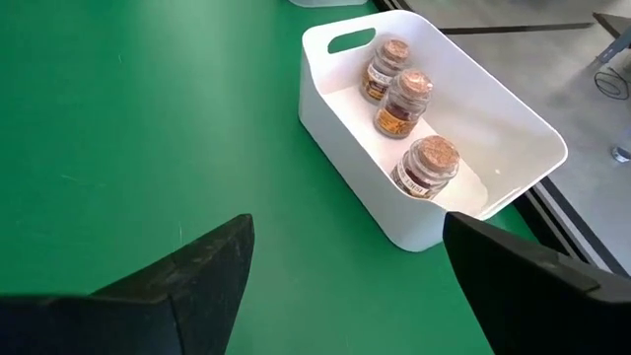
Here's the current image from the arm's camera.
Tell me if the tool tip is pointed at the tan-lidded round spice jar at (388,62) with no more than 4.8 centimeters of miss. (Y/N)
N

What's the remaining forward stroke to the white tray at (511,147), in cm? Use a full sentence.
Along where the gripper points, the separation between its tips and the white tray at (511,147) is 17.3 centimeters.

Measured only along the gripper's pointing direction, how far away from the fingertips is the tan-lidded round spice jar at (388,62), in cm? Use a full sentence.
The gripper's remaining advance to be level with the tan-lidded round spice jar at (388,62) is 22.4 centimeters.

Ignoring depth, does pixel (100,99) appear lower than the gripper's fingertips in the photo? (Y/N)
N.

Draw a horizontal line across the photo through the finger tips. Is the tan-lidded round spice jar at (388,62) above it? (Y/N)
Y.

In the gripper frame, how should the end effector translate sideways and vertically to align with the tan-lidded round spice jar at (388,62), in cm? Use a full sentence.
To line the gripper up with the tan-lidded round spice jar at (388,62) in its own frame, it should move 5.8 centimeters right and 5.3 centimeters up.

